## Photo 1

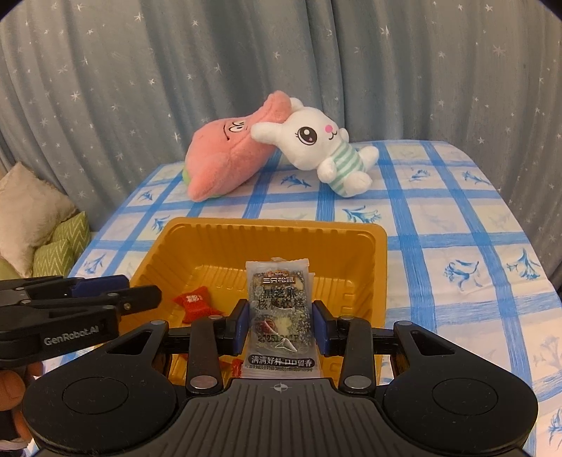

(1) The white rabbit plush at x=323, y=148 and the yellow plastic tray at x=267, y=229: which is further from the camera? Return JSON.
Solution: {"result": "white rabbit plush"}
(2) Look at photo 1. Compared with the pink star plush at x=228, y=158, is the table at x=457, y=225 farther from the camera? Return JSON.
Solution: {"result": false}
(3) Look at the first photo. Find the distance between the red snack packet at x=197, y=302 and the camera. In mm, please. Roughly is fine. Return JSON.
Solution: {"result_mm": 278}
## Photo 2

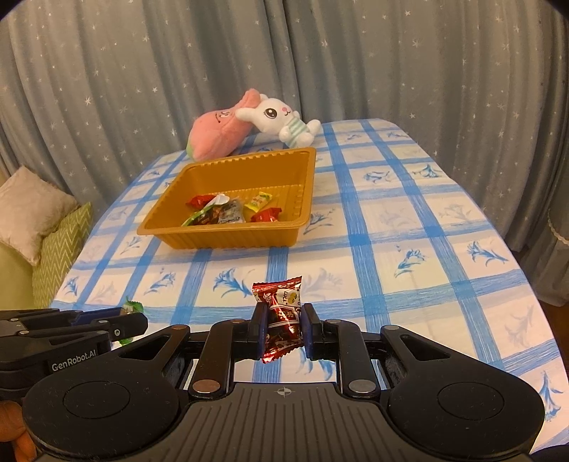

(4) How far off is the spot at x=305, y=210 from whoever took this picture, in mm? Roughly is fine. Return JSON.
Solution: {"result_mm": 328}
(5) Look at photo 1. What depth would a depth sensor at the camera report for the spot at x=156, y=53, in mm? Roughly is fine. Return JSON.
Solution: {"result_mm": 475}
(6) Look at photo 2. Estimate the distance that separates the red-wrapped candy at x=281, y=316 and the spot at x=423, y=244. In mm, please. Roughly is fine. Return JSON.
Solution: {"result_mm": 275}
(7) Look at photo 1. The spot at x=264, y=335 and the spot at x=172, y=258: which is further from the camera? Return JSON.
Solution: {"result": "spot at x=172, y=258"}
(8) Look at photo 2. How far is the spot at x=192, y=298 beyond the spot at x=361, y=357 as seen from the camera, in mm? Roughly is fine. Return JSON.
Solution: {"result_mm": 266}
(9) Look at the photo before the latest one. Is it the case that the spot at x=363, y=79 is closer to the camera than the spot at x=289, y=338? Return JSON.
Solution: {"result": false}
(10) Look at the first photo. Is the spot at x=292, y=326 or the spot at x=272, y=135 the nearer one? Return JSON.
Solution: {"result": "spot at x=292, y=326"}
